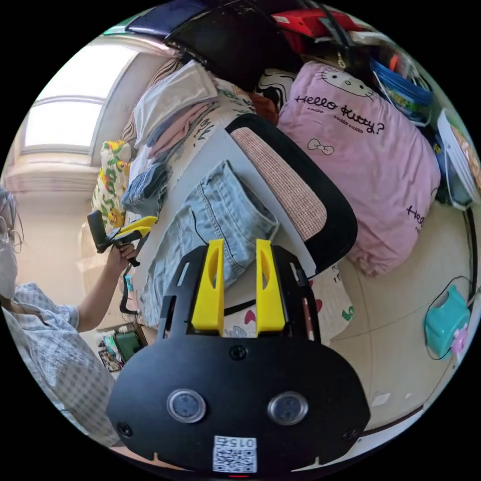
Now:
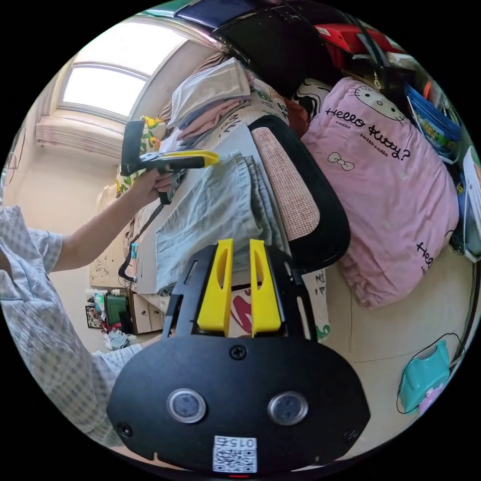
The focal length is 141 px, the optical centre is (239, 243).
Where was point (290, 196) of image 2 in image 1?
[292, 195]
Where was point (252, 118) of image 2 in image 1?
[226, 120]
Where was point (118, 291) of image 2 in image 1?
[125, 328]
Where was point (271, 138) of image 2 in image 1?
[254, 138]
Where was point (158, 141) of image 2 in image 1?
[126, 164]
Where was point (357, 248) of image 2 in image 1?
hidden
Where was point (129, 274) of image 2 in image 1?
[131, 308]
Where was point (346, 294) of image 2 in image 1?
[352, 270]
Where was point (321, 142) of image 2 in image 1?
[297, 131]
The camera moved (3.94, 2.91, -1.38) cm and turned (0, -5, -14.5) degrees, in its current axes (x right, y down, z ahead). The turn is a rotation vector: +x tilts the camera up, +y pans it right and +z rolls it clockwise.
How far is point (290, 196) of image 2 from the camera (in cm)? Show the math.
Match in image 1: (292, 195)
Lens distortion: too large to triangulate
Estimated depth ≈ 22.8 cm
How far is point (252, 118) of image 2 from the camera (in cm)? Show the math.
Match in image 1: (226, 120)
Lens distortion: too large to triangulate
Estimated depth ≈ 31.3 cm
